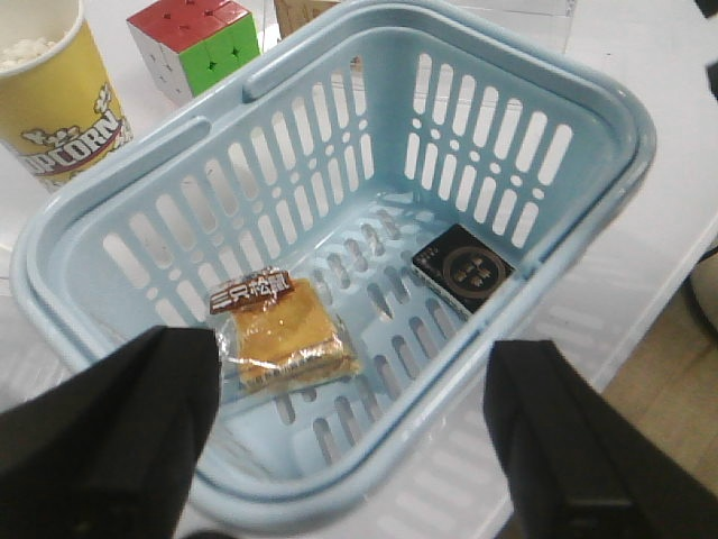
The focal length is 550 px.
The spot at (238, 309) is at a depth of 0.391 m.
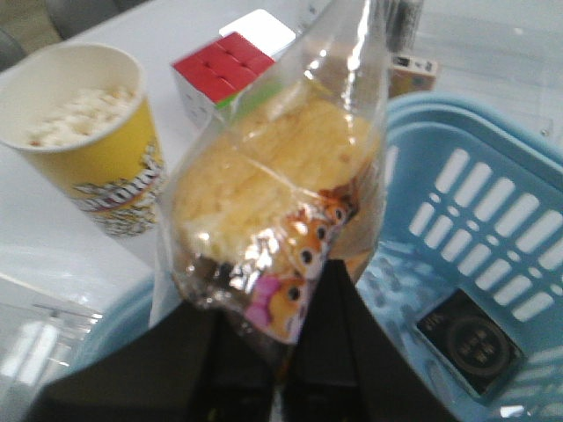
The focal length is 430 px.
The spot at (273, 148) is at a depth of 0.099 m.
